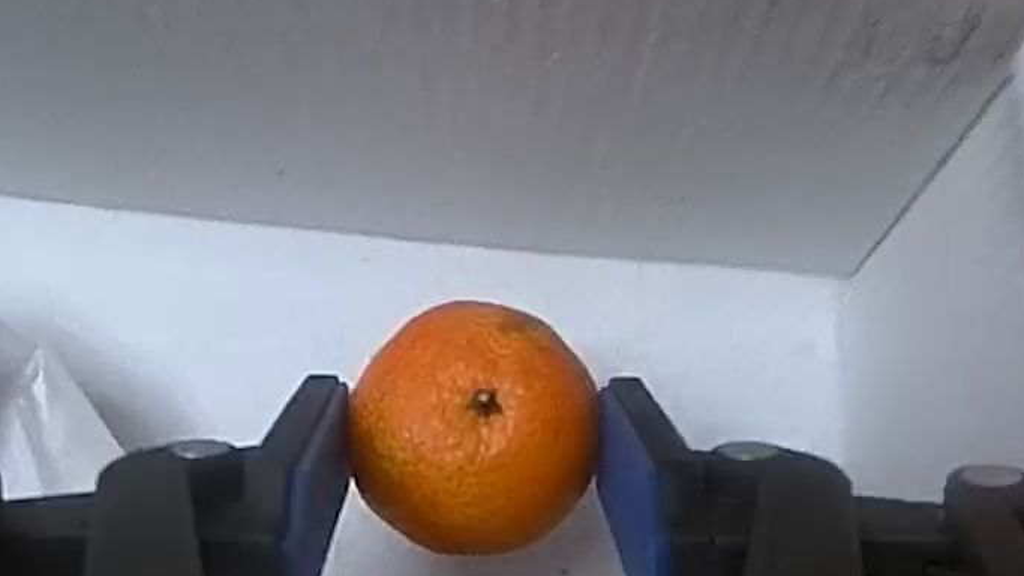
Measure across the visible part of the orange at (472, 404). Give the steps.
True size ≈ 3.3 cm
Edges: (472, 302), (472, 555)
Size in pixels = 555 - 302 = 253 px
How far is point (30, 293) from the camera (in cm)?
20.7
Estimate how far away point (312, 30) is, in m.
0.16
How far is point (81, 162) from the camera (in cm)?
20.1
